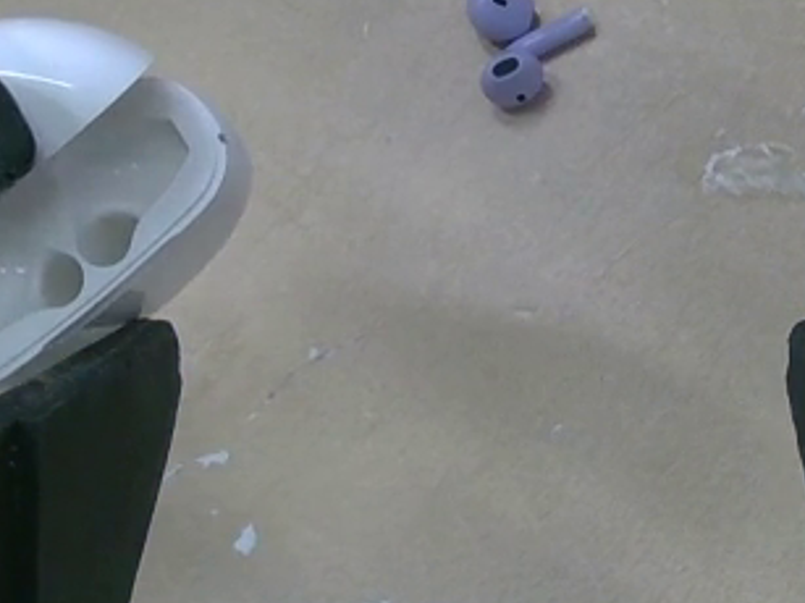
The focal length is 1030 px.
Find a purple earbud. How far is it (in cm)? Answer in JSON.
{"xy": [515, 85], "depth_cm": 24.9}
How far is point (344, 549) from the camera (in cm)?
24.6
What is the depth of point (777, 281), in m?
0.236
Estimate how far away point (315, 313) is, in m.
0.261
